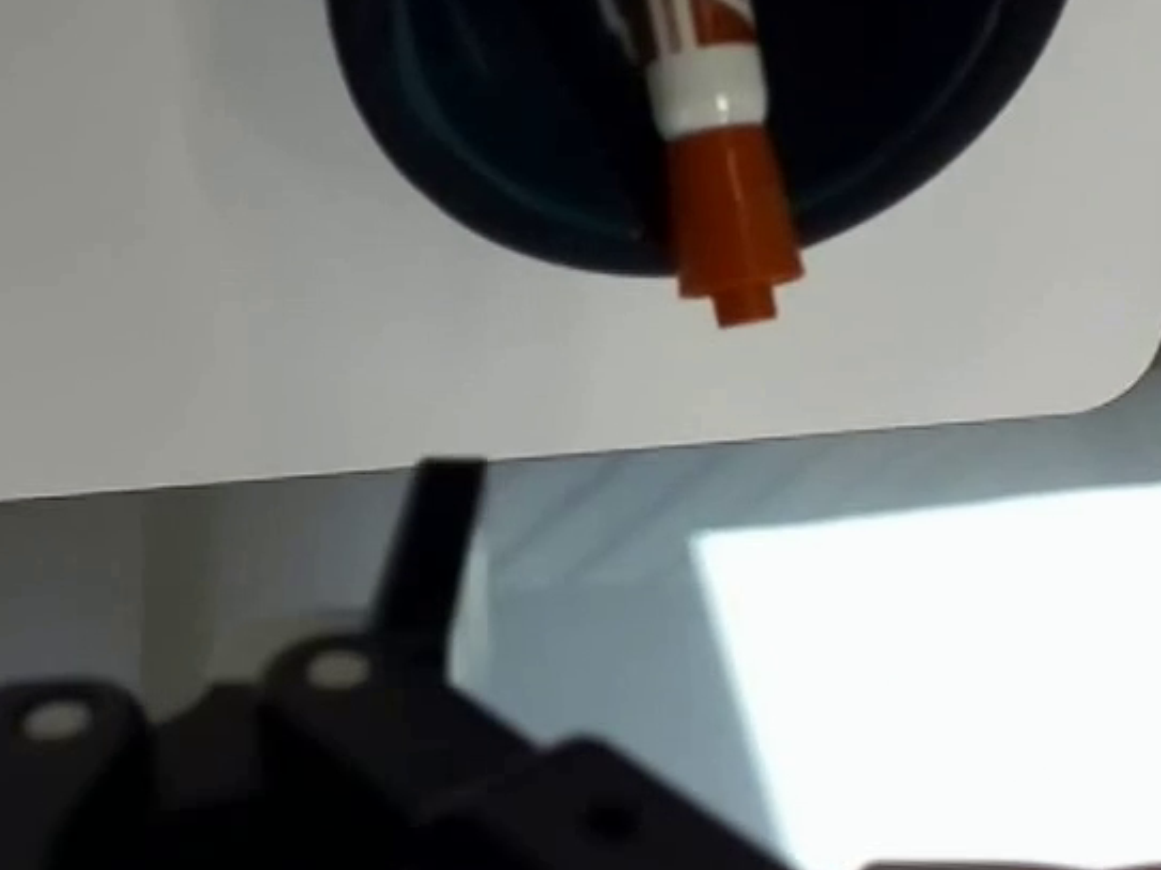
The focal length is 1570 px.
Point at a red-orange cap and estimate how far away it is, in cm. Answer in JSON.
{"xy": [728, 204], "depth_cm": 21.7}
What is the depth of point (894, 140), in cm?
22.5
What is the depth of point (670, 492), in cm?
116.5
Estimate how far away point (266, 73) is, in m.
0.296
